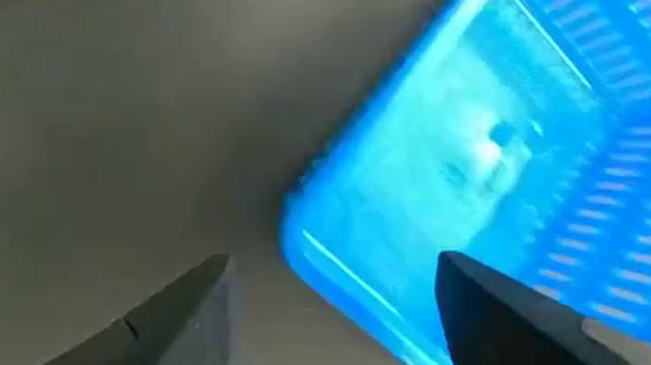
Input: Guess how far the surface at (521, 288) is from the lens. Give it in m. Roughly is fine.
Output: about 0.09 metres
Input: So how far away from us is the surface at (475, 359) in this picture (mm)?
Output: about 92 millimetres
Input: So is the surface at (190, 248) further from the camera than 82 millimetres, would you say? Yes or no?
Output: yes
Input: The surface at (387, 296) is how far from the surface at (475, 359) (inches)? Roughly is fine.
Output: about 4 inches
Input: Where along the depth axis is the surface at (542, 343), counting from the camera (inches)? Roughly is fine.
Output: about 3 inches
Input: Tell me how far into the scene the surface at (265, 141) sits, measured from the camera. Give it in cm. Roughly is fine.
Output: about 18 centimetres
